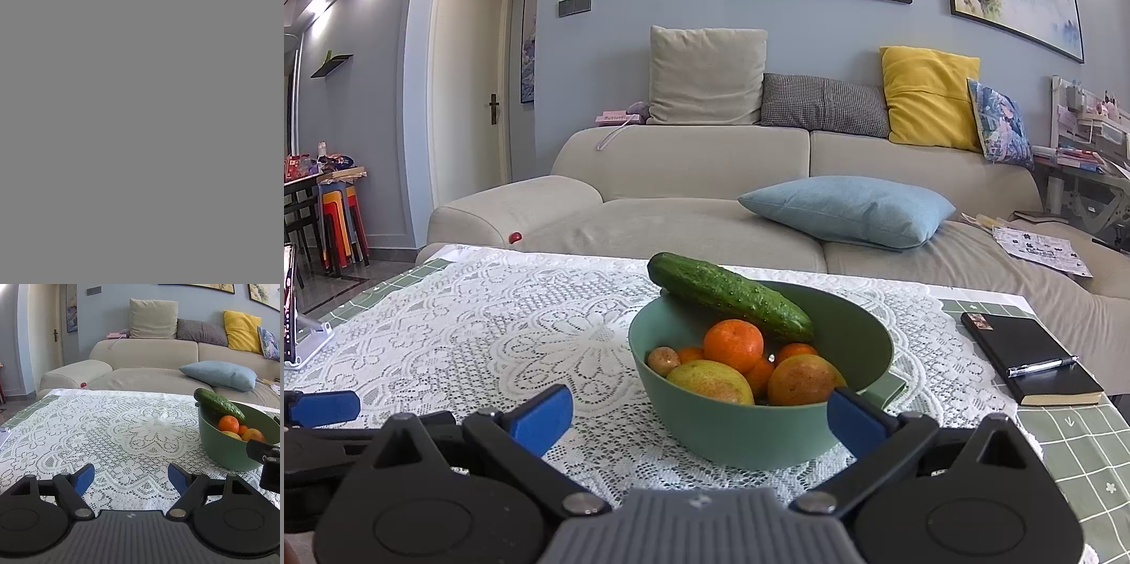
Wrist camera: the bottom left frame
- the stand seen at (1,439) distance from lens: 33.0 centimetres
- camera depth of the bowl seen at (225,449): 23.4 centimetres
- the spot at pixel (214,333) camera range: 117.5 centimetres
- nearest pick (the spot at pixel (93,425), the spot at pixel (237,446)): the spot at pixel (237,446)
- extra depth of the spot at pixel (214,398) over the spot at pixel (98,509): 11.2 centimetres
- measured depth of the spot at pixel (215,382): 80.6 centimetres
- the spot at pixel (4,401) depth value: 192.6 centimetres
